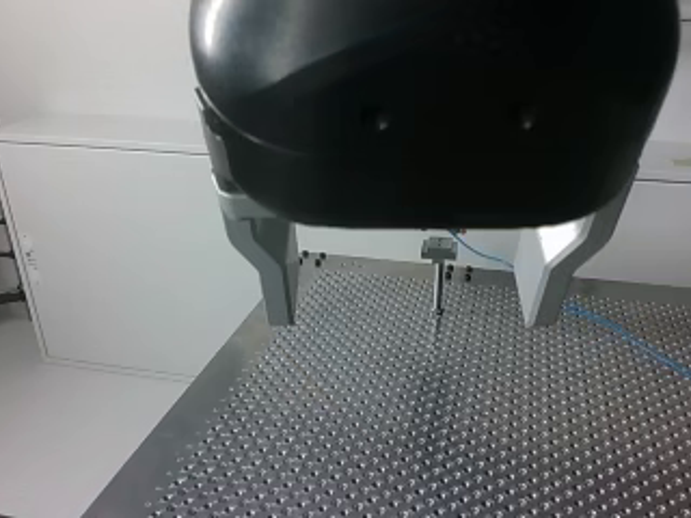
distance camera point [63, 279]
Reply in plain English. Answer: The depth is 189 cm.
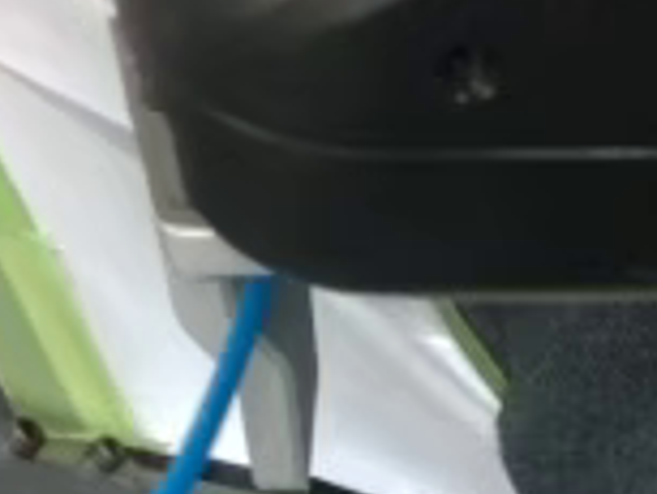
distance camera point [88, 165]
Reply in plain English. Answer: The depth is 53 cm.
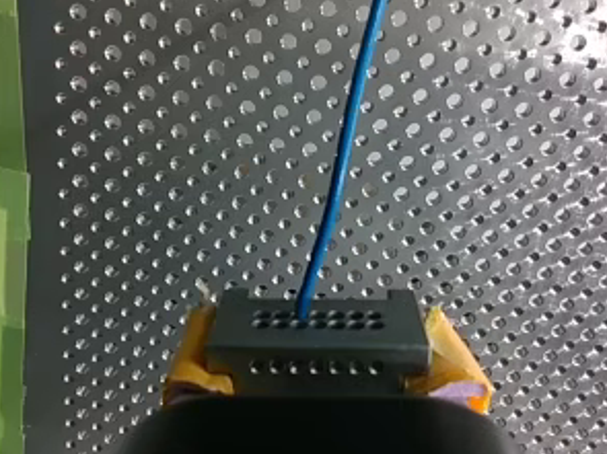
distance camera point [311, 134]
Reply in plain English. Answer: The depth is 37 cm.
